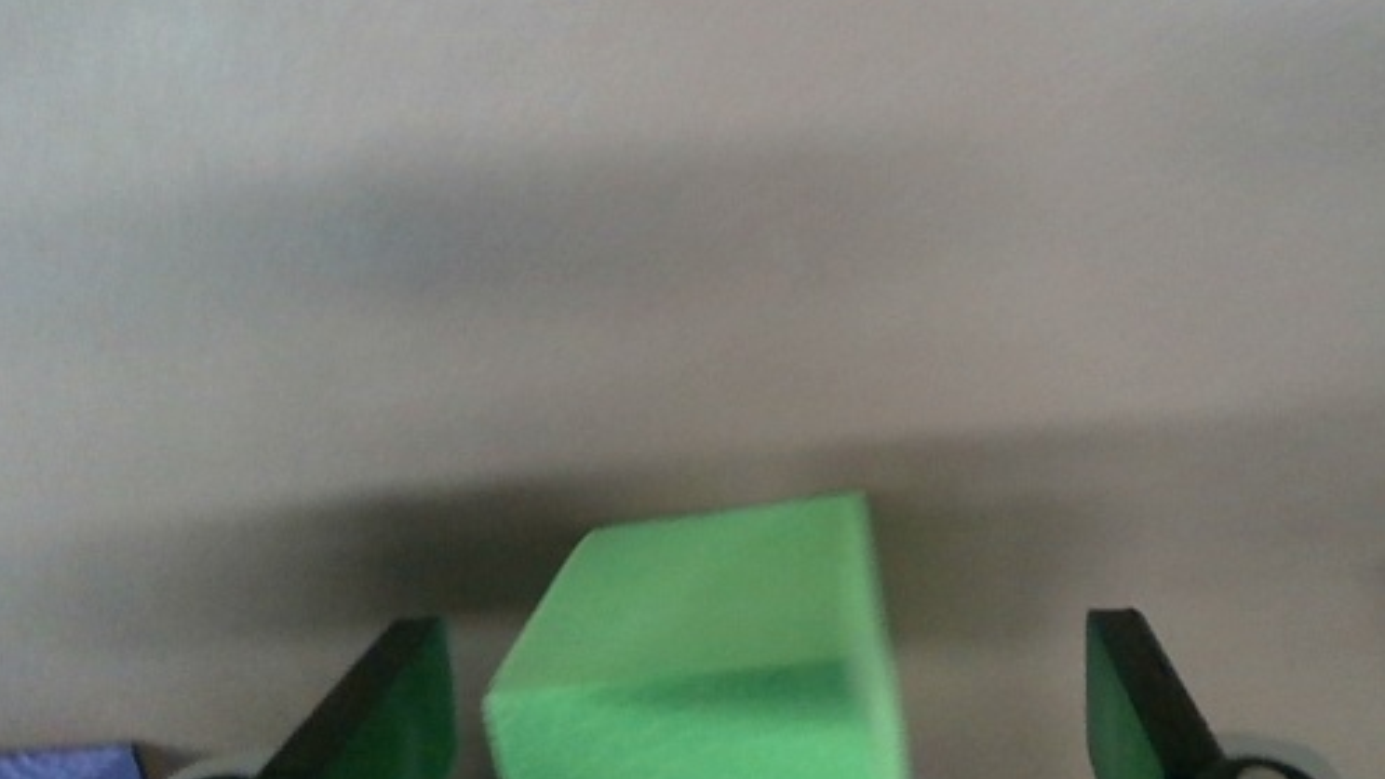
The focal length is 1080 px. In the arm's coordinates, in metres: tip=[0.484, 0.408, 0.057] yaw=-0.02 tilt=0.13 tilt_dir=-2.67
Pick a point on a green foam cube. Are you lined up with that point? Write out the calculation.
Green foam cube: pixel (707, 732)
Going straight down, the gripper lands at: (780, 603)
Error right in the image ≈ -0.010 m
Error up in the image ≈ -0.016 m
Image right, in the arm's axes = (cos(yaw), sin(yaw)) = (cos(-0.02), sin(-0.02)) = (1.000, -0.020)
Image up, in the arm's axes = (-sin(yaw), cos(yaw)) = (0.020, 1.000)
Move = error right × image right + error up × image up = -0.010 × (1.000, -0.020) + (-0.016) × (0.020, 1.000) = (-0.010, -0.016) m
Goal = tip + move = (0.484, 0.408) + (-0.010, -0.016) = (0.474, 0.392) m
Length of the move = √((-0.010)² + (-0.016)²) = 0.019 m
Lined up (within 0.02 m)? 0.019 < 0.02, so yes
